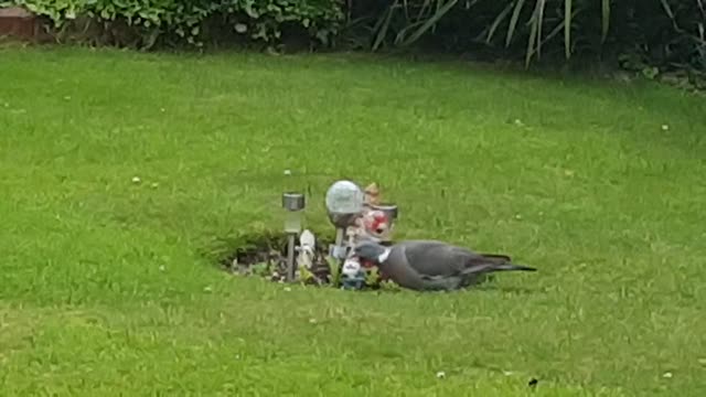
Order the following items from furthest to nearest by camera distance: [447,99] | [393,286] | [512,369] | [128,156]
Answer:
1. [447,99]
2. [128,156]
3. [393,286]
4. [512,369]

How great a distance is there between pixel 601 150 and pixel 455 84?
183cm

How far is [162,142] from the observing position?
803 centimetres

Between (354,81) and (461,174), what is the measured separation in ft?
7.92

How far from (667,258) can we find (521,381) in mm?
1668

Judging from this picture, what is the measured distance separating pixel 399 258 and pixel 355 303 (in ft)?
1.02

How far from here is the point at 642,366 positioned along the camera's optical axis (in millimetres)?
5039

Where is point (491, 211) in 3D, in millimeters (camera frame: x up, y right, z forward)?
(-51, 552, 7027)

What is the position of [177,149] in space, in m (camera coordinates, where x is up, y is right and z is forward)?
(0.22, -0.79, 7.91)

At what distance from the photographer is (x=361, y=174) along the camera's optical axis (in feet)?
25.0

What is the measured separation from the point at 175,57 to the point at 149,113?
6.05 feet

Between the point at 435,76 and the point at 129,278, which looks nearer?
the point at 129,278

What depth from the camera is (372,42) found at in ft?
36.8

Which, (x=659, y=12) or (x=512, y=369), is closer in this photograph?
(x=512, y=369)

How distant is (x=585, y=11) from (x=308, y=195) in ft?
13.6

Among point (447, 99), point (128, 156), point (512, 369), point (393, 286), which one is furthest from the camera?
point (447, 99)

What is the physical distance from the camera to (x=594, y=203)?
727cm

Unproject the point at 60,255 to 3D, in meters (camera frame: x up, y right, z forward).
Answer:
(-0.19, -0.99, 5.96)

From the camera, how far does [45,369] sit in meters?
4.82

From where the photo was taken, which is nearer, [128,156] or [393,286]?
[393,286]

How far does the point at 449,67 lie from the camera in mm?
10758

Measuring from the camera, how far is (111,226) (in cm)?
643

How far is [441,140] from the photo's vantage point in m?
8.45
